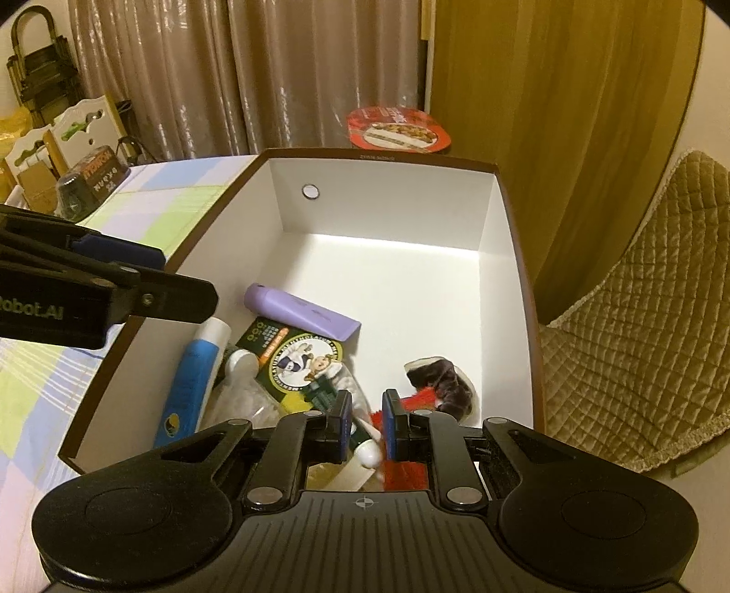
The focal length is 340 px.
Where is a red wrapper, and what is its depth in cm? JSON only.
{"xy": [422, 399], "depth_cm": 22.3}
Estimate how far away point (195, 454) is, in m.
0.072
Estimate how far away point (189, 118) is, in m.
1.299
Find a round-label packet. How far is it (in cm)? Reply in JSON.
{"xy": [301, 361], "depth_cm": 28.1}
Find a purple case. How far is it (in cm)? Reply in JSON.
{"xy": [301, 310], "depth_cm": 30.4}
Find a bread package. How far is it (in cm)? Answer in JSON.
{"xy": [89, 183], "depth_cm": 48.3}
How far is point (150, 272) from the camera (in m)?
0.111
